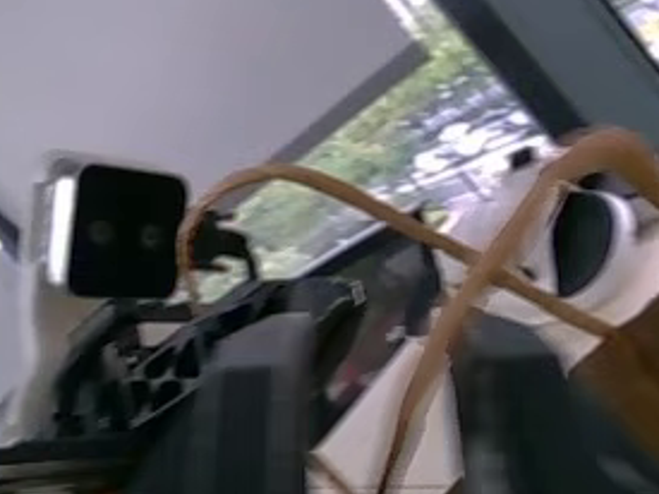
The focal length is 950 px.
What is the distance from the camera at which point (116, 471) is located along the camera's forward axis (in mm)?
246

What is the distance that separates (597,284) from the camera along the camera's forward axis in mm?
641

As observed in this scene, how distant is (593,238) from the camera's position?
0.66 m

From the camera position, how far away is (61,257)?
0.898 feet

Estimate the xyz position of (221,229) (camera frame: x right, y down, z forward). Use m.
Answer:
(-0.038, -0.006, 0.327)

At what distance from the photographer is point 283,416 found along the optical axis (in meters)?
0.08

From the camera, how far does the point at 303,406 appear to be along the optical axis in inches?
3.21

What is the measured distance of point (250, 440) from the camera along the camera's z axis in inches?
3.04

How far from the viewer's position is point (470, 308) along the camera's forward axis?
0.349 feet

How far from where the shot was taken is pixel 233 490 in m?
0.07
